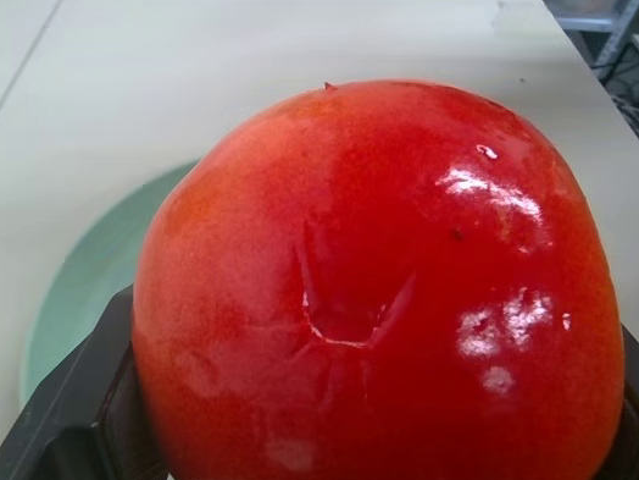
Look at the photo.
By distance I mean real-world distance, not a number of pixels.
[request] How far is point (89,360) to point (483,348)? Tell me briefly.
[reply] Estimated: 5.1 centimetres.
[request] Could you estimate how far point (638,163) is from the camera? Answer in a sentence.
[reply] The camera is 29.4 centimetres from point (638,163).
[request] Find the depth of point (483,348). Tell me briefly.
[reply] 5.5 centimetres or so.
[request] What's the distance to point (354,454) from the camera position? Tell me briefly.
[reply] Roughly 5.5 centimetres.
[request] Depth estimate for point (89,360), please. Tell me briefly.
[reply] Looks like 6.4 centimetres.
